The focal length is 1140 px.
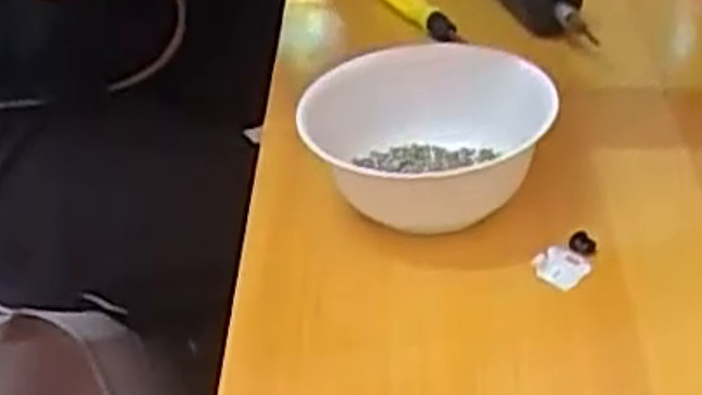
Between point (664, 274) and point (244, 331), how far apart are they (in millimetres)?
258

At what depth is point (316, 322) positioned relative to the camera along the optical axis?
631mm

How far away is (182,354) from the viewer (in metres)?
0.94

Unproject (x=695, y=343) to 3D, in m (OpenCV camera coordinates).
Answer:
(0.226, 0.096, 0.732)

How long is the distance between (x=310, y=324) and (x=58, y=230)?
304 millimetres

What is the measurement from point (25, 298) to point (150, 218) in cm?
11.6

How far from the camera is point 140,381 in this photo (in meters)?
0.98

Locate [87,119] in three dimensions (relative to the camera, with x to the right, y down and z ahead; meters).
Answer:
(-0.193, -0.057, 0.861)

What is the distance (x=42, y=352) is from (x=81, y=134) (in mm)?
568

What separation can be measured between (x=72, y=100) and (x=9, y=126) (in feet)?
0.17

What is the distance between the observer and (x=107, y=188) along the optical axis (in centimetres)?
87.4

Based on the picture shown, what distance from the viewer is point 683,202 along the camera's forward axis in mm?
633

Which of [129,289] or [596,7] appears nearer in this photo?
[596,7]

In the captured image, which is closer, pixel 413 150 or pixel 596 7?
pixel 413 150

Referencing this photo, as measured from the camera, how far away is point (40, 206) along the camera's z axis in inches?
33.55

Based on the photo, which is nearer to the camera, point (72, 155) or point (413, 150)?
point (413, 150)

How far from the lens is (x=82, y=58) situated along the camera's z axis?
0.87m

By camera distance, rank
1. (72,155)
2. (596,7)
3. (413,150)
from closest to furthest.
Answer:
(413,150)
(596,7)
(72,155)

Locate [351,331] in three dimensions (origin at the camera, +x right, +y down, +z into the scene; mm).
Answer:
(0, 75, 633)

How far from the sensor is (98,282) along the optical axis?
88.2cm

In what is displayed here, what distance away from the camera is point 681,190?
0.62 meters

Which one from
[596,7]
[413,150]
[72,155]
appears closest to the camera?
[413,150]

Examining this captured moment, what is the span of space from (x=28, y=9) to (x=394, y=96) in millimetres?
367
